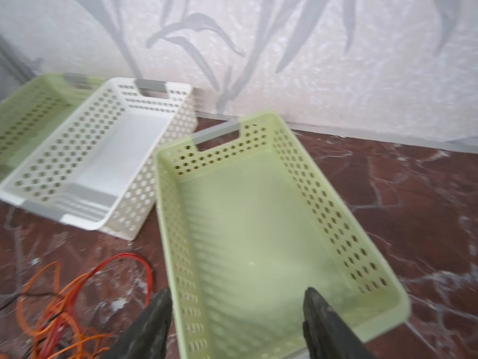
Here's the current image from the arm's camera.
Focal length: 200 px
If you ran np.flipud on the photo, which side would the white basket near (84, 181) appear on, left or right?
left
The white basket near (84, 181) would end up on which side, right or left, if the picture were turned through 180°?
right
